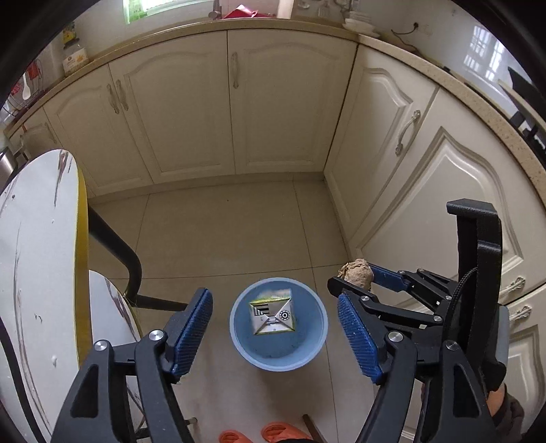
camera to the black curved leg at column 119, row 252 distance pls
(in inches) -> About 12.3 in.
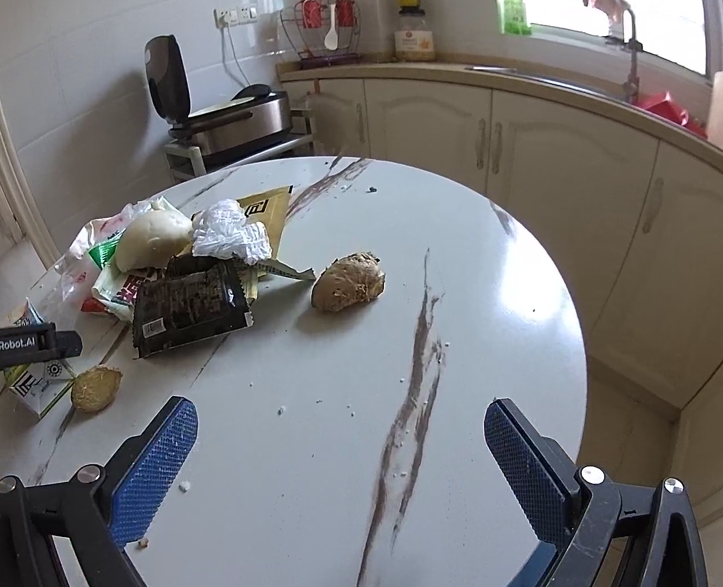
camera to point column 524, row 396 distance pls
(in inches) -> About 5.8 in.
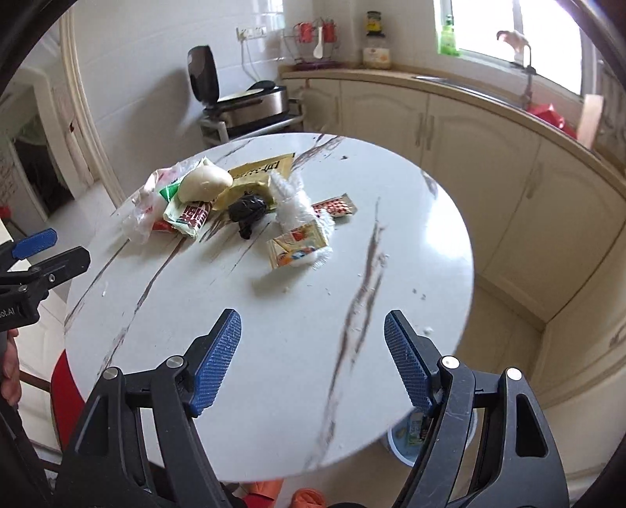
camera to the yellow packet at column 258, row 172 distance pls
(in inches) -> About 10.3 in.
